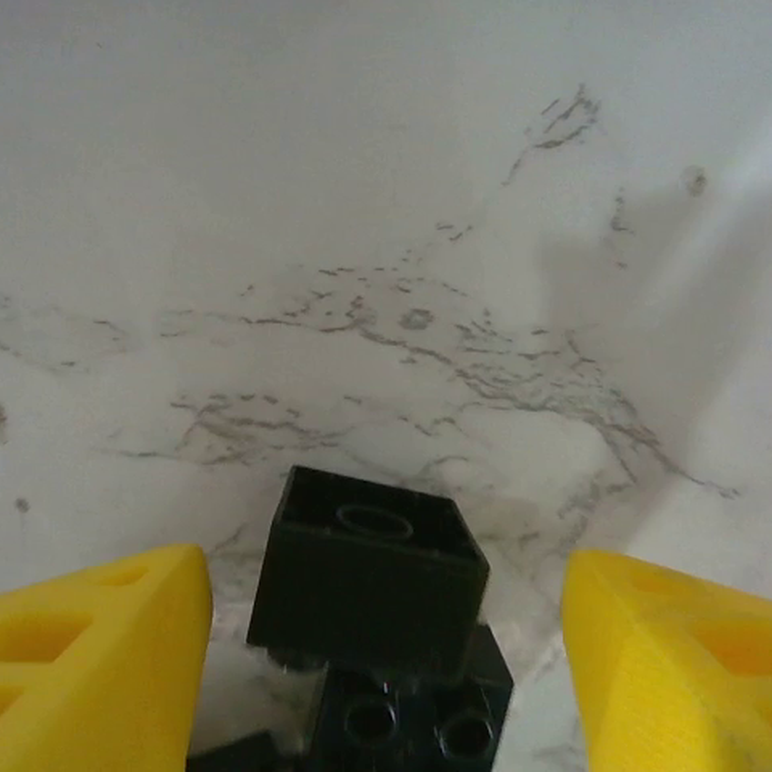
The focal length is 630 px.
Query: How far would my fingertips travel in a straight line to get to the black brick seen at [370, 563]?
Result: 0.9 cm
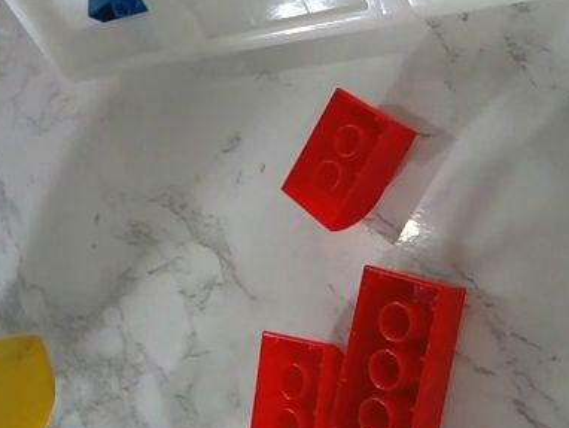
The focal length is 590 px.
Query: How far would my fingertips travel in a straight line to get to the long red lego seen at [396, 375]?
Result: 11.2 cm
